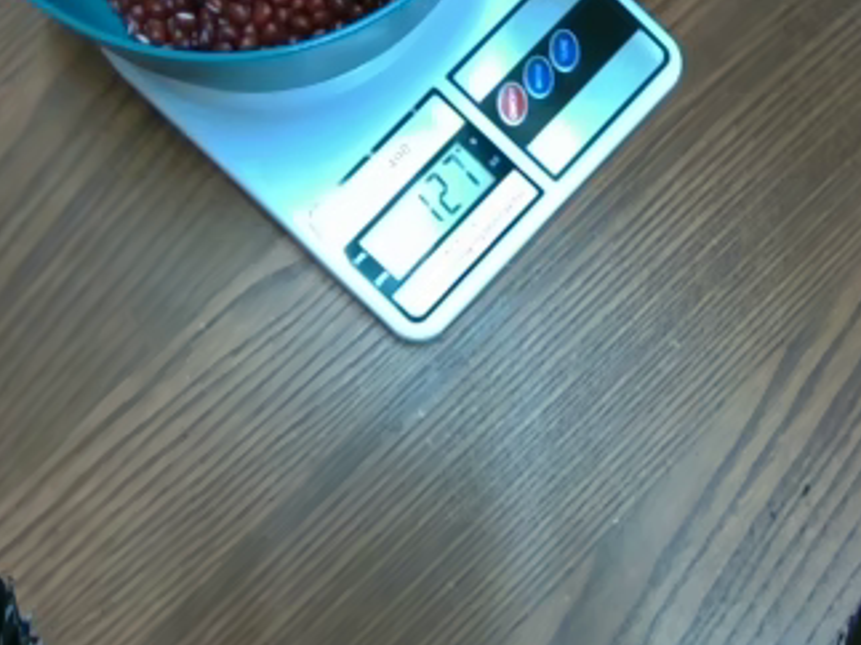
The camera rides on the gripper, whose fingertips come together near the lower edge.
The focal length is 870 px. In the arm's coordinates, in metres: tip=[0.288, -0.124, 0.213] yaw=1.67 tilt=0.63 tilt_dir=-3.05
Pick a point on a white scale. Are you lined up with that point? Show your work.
White scale: pixel (417, 158)
Going straight down, the gripper lands at: (437, 520)
Error right in the image: about -0.009 m
Error up in the image: about 0.128 m
Image right, in the arm's axes = (cos(yaw), sin(yaw)) = (cos(1.67), sin(1.67)) = (-0.099, 0.995)
Image up, in the arm's axes = (-sin(yaw), cos(yaw)) = (-0.995, -0.099)
Move = error right * image right + error up * image up = -0.009 * (-0.099, 0.995) + 0.128 * (-0.995, -0.099) = (-0.126, -0.022) m
Goal = tip + move = (0.288, -0.124) + (-0.126, -0.022) = (0.162, -0.146) m
Length of the move = sqrt((-0.126)^2 + (-0.022)^2) = 0.128 m
Lined up (within 0.02 m)? 0.128 >= 0.02, so no
